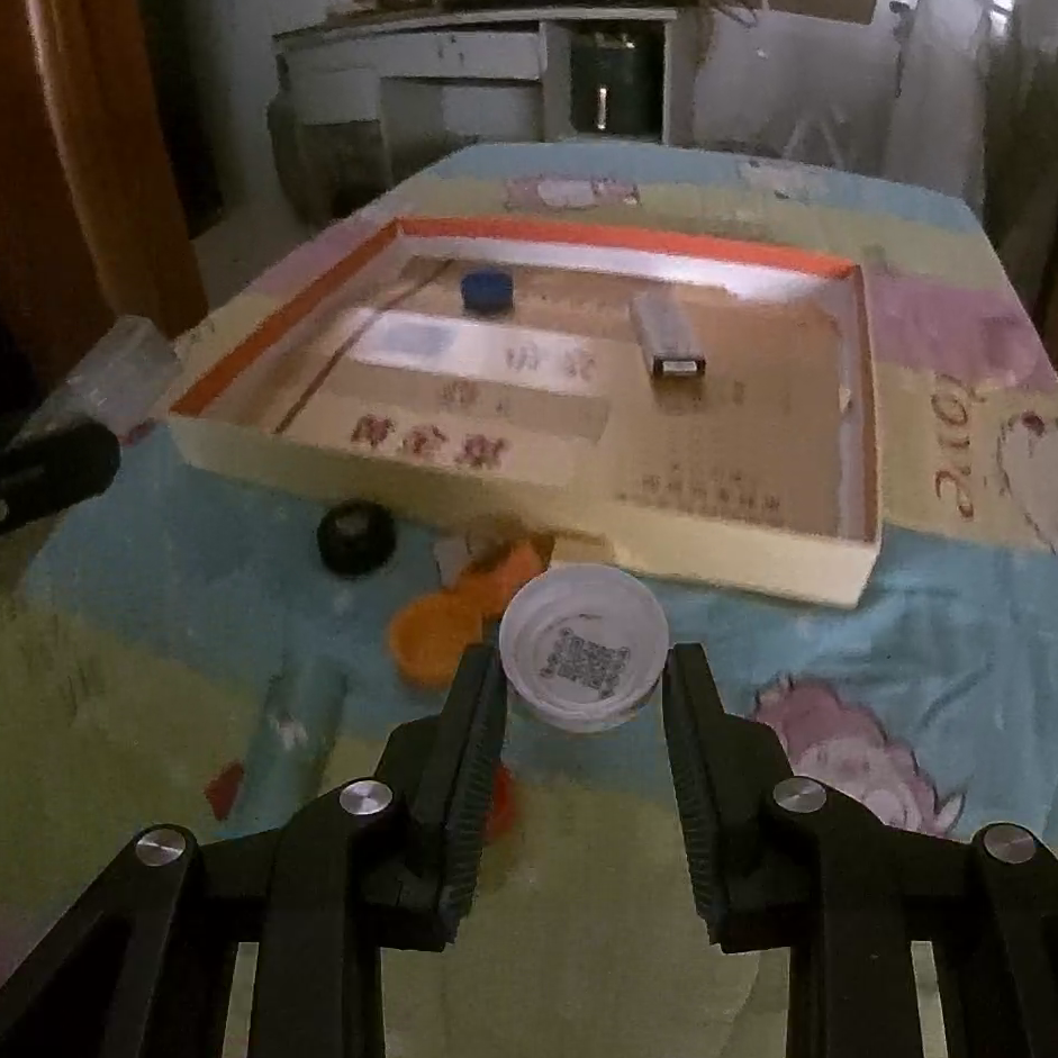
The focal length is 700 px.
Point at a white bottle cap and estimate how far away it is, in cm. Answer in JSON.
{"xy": [586, 648], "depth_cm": 12.0}
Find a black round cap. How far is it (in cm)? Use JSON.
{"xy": [354, 537], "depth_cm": 24.5}
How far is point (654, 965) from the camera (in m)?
0.14
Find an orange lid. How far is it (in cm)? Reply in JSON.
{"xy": [443, 620], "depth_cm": 21.6}
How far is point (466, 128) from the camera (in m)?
1.95
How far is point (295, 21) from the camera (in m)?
2.02
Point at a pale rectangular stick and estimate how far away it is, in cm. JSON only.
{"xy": [668, 334], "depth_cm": 32.7}
